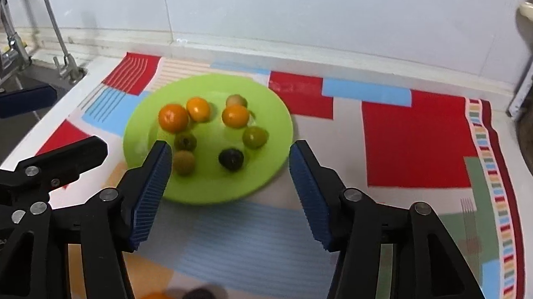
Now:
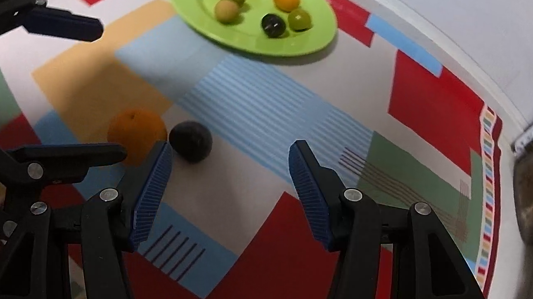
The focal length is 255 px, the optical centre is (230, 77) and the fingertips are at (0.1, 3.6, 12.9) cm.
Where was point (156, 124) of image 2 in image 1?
out of view
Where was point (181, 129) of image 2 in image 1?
out of view
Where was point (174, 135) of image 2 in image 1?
out of view
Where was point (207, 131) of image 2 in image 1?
[211, 294]
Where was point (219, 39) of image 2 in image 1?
[186, 200]
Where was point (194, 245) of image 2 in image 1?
out of view
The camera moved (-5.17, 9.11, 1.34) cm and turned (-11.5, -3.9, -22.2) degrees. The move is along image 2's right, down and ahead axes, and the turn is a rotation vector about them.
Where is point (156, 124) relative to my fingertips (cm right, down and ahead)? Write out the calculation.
Match in image 1: out of view, so can't triangulate
Depth: about 15.9 cm
Right of the camera: about -4.8 cm
Down from the camera: about 3.1 cm
From the fingertips = (right, down, depth) - fingertips = (-4.8, 3.1, 15.9) - (0.1, 3.6, 12.9) = (-4.9, -0.5, 3.0) cm
Between the fingers? no
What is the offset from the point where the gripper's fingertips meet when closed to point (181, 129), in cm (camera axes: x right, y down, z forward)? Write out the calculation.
Match in image 1: out of view, so can't triangulate
Depth: about 16.6 cm
Right of the camera: about -3.3 cm
Down from the camera: about 3.6 cm
From the fingertips = (right, down, depth) - fingertips = (-3.3, 3.6, 16.6) - (0.1, 3.6, 12.9) = (-3.4, 0.0, 3.7) cm
Between the fingers? no
